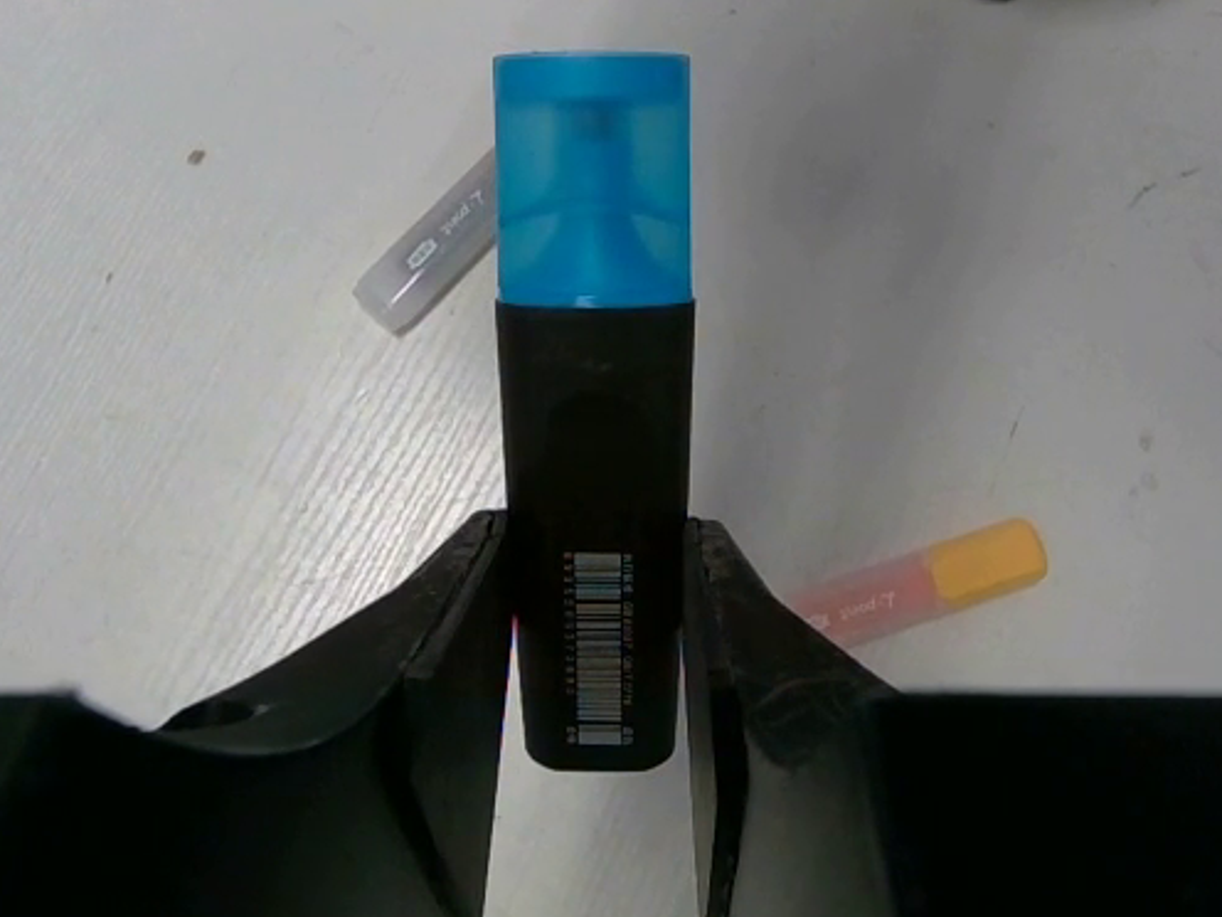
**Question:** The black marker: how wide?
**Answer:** 0.026 m.

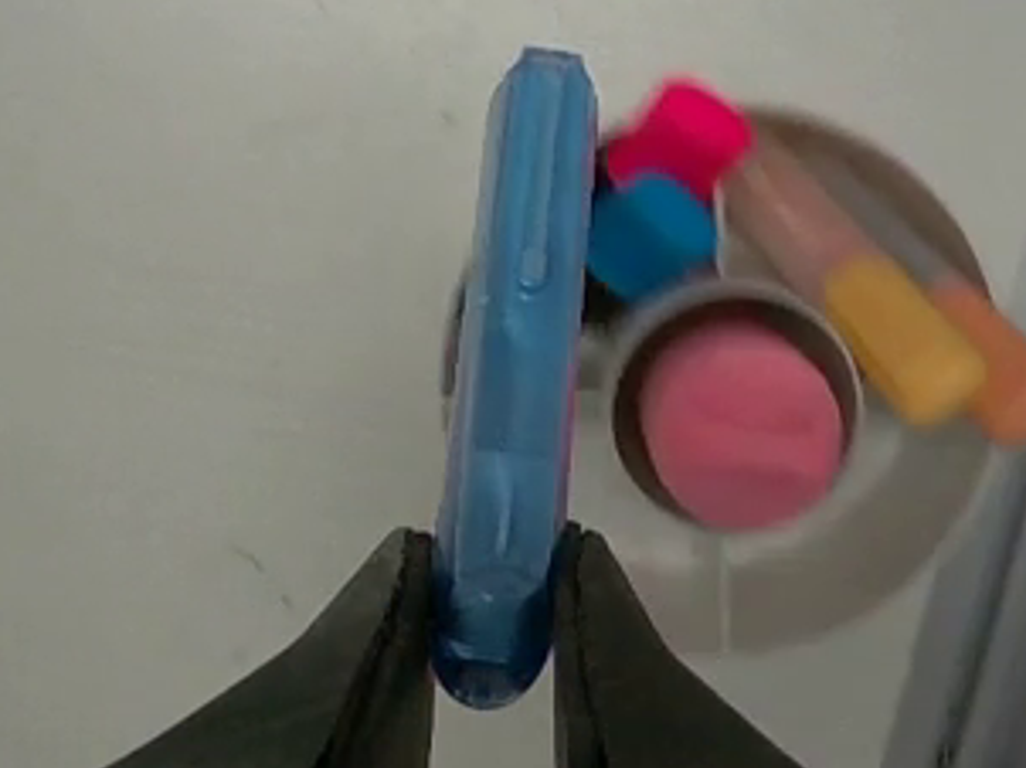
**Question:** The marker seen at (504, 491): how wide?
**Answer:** 0.012 m.

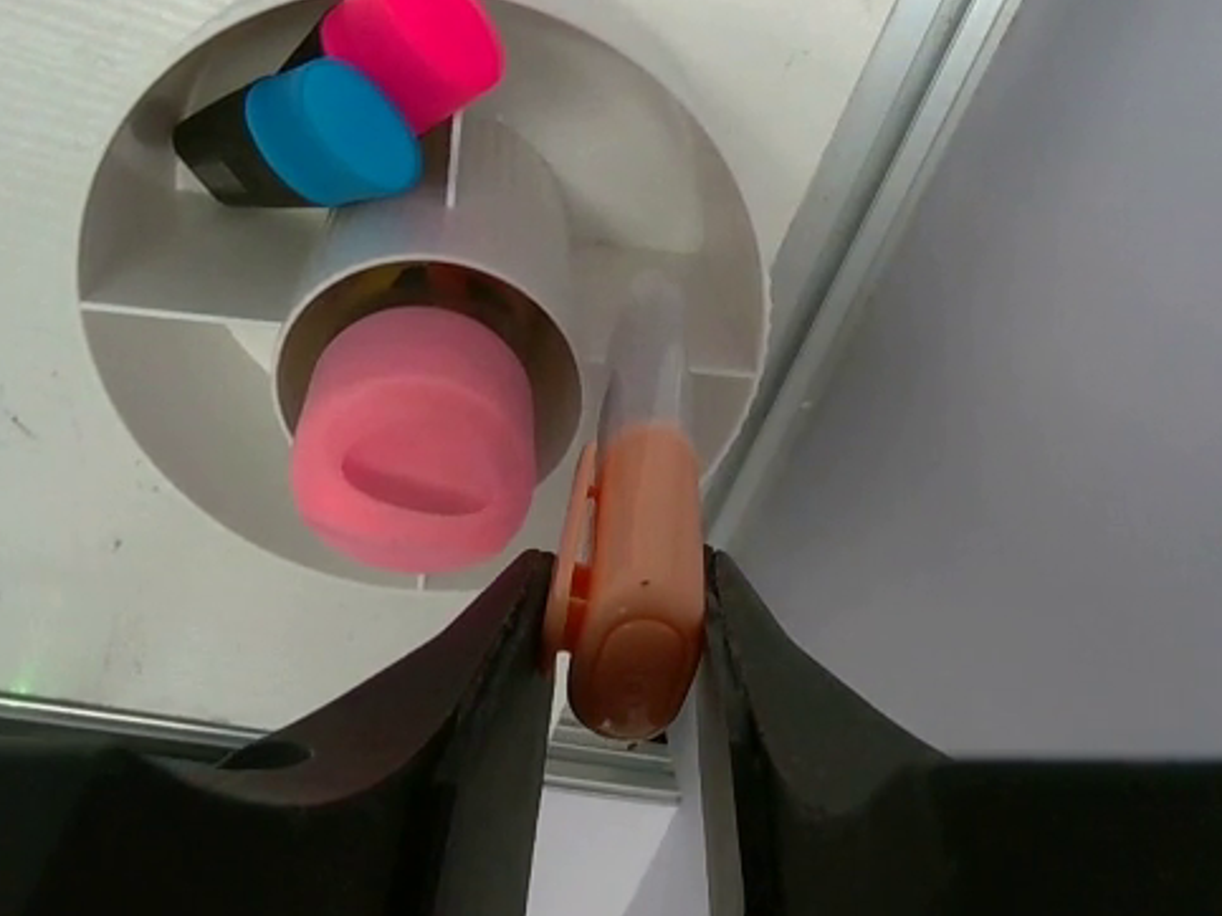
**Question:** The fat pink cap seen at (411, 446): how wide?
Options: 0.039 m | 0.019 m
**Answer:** 0.039 m

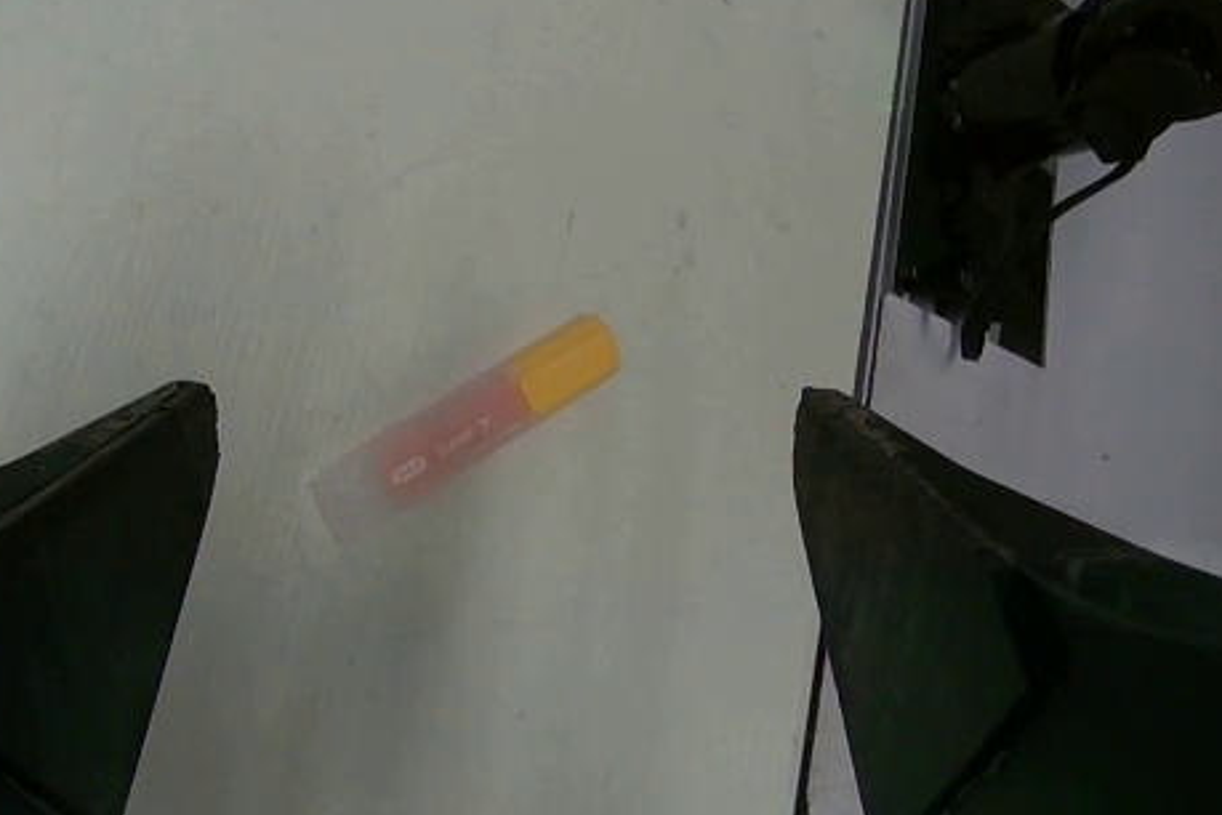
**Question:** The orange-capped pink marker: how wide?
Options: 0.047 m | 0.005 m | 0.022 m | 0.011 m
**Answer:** 0.022 m

